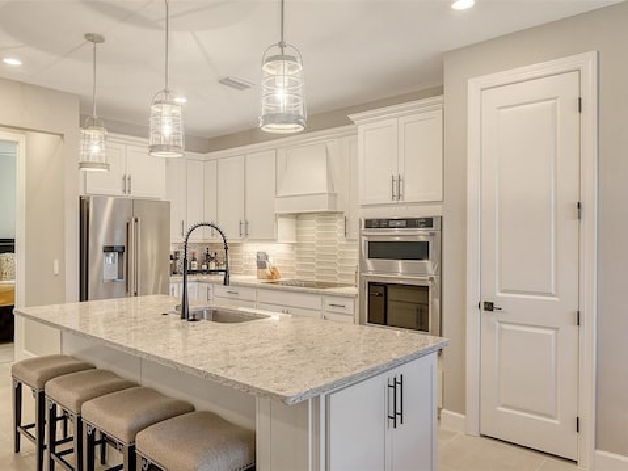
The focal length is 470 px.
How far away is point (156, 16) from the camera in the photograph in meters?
2.79

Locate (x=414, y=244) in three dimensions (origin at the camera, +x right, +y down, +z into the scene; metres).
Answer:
(0.76, 0.07, 3.64)

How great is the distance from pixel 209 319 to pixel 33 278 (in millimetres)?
2607

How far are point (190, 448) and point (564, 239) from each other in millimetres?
2389

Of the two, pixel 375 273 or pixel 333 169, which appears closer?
pixel 375 273

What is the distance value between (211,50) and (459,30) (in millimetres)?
1660

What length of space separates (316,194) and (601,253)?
2532 mm

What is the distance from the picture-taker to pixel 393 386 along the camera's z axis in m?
1.84

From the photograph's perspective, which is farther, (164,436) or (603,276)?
(603,276)

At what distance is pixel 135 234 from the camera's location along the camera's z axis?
4607 mm

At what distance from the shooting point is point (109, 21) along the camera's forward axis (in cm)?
284

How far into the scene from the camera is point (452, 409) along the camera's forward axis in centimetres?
335

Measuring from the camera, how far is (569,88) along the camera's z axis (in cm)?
287

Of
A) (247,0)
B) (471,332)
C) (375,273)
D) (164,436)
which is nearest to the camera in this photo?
(164,436)

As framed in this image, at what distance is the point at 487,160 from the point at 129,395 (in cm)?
253

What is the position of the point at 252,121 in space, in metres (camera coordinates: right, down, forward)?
(-0.70, -1.29, 5.32)

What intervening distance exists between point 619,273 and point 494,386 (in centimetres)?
101

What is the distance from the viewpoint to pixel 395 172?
12.6 feet

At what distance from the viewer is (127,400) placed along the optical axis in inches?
80.9

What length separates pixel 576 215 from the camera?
2836 mm

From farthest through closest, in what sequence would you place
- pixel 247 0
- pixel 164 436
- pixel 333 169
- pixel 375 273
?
pixel 333 169 > pixel 375 273 > pixel 247 0 > pixel 164 436

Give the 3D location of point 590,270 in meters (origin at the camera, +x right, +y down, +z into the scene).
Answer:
(1.58, 0.20, 2.79)
